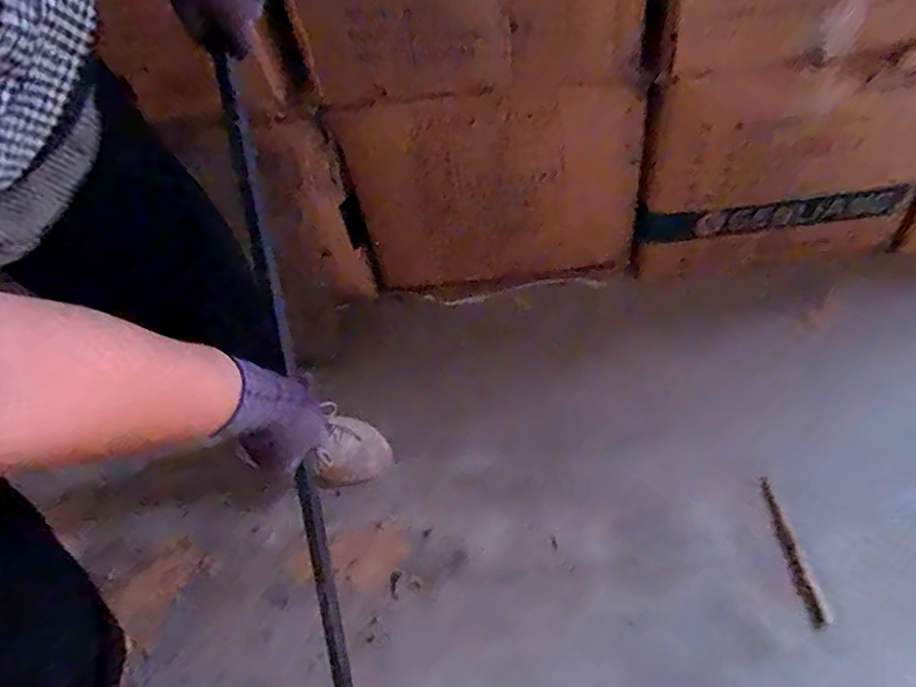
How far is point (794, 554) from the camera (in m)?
0.785
